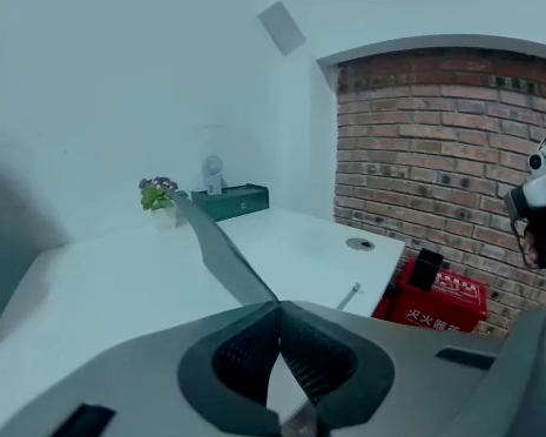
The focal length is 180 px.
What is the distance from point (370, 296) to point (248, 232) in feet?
1.018

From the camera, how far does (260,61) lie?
59.7 cm

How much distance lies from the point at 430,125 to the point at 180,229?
94.7 cm

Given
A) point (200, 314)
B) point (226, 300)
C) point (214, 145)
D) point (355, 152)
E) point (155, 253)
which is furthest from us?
point (355, 152)

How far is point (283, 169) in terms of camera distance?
0.831 metres

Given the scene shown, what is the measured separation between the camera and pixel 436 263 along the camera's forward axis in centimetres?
45.2

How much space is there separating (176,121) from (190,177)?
0.618ft

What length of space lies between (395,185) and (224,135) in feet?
2.365

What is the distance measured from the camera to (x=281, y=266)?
0.292 metres

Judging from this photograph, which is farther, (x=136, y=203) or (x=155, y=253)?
(x=136, y=203)

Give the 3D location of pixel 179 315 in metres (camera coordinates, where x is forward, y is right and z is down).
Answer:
(0.190, -0.117, 0.121)

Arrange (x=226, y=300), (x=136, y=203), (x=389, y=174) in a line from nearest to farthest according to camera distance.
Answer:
(x=226, y=300)
(x=136, y=203)
(x=389, y=174)

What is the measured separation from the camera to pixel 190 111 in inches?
19.42

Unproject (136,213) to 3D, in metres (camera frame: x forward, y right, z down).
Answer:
(0.459, -0.411, -0.015)

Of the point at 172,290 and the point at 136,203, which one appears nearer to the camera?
the point at 172,290

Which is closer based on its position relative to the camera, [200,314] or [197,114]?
[200,314]

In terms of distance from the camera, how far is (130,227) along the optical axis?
1.486ft

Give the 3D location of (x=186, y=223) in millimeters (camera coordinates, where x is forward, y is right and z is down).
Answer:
(494, -257, 16)

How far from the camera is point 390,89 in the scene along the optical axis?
563 millimetres

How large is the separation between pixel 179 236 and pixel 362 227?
78.7cm

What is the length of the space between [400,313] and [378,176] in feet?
1.900

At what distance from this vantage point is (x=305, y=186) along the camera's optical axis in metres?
0.773

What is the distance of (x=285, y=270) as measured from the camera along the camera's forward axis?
279 millimetres
